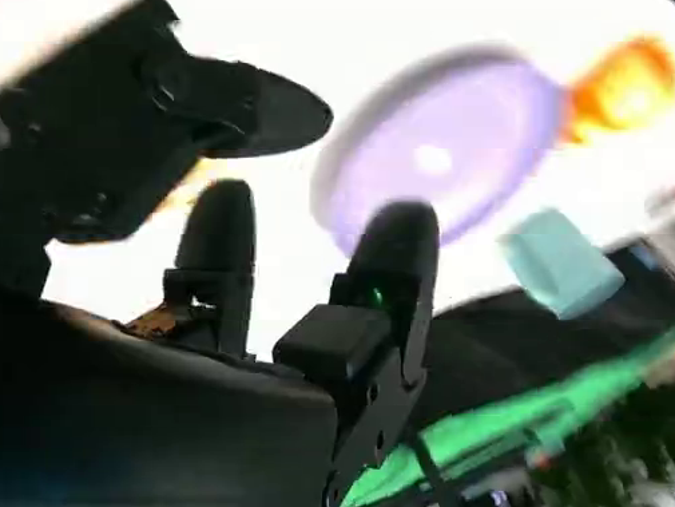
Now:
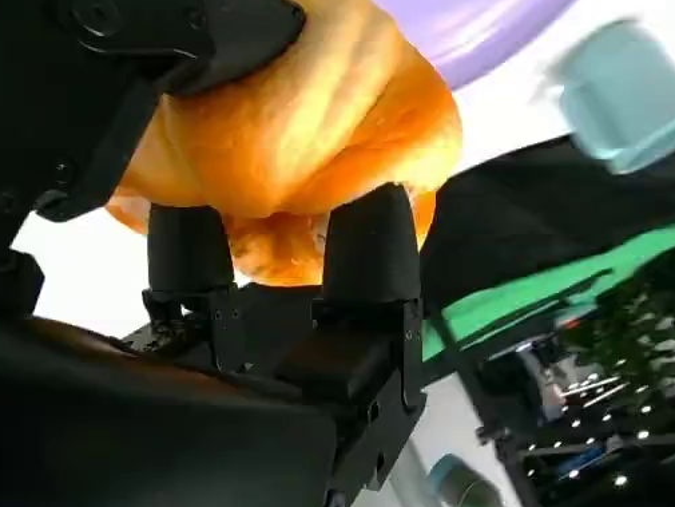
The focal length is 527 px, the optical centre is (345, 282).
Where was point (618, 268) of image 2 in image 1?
[578, 405]
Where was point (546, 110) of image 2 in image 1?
[500, 266]
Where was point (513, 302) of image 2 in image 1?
[484, 432]
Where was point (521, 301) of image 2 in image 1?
[491, 430]
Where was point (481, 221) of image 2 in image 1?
[454, 355]
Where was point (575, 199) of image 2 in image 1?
[532, 340]
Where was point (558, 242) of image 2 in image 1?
[520, 376]
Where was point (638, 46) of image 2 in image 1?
[560, 224]
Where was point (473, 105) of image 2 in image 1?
[445, 261]
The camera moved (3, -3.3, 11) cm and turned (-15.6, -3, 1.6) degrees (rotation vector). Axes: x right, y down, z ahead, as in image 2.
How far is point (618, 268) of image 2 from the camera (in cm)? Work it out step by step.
Same point in image 1: (578, 405)
Lens distortion: small
Without the rotation = (578, 405) rotated by (15.6, 3, -1.6) degrees = (607, 254)
Disparity in y = 254 - 268 = -14 px
Pixels from centre = 254 - 282 = -28 px
Depth = (focal length * move down - pixels from centre * move ahead) / disparity = (527 * (-3.3) - (-28) * 11) / (-14) = (-1739.1 - (-308)) / (-14) = -1431.1 / (-14) = 102.2 cm
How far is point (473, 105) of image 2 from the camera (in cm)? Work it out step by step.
Same point in image 1: (445, 261)
Lens distortion: small
Without the rotation = (445, 261) rotated by (15.6, 3, -1.6) degrees = (477, 107)
Disparity in x = 477 - 473 = 4 px, too small to triangulate
Estimated depth ≈ 40.6 cm
